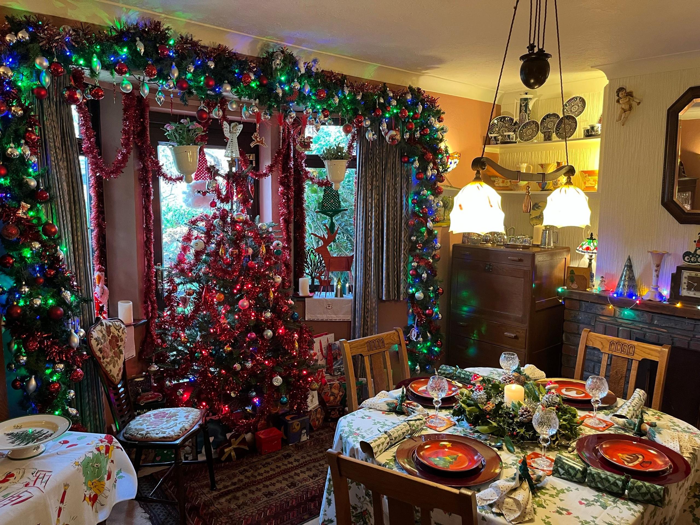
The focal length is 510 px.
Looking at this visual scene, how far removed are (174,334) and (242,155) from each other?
152 cm

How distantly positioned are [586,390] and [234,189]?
2.66 m

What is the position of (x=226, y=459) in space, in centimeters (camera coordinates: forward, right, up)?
(335, -81, -130)

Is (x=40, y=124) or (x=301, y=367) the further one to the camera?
(x=301, y=367)

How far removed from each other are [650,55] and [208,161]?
3.30 metres

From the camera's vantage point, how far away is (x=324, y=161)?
3908 millimetres

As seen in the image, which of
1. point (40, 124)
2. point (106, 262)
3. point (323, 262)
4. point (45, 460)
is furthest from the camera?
point (323, 262)

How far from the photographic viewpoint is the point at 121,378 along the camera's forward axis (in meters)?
2.91

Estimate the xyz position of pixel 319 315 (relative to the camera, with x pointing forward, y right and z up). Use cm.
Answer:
(417, -25, -43)

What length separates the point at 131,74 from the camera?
2.91 m

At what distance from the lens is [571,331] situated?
4082 mm

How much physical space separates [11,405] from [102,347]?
1.74 feet

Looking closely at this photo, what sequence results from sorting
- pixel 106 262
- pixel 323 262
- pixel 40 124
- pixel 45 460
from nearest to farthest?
pixel 45 460 → pixel 40 124 → pixel 106 262 → pixel 323 262

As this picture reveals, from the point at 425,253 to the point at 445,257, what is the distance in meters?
0.51

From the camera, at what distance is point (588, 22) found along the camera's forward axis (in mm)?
2895

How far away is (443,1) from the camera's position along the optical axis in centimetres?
264

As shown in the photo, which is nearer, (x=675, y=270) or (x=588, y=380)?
(x=588, y=380)

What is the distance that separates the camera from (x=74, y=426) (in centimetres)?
254

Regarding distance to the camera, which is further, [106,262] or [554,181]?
[554,181]

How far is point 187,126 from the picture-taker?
128 inches

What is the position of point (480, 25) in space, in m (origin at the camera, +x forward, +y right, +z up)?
(3.00, 0.77, 1.40)

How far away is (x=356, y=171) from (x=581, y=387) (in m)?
2.38

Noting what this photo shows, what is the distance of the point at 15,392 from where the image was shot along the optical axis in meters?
2.67
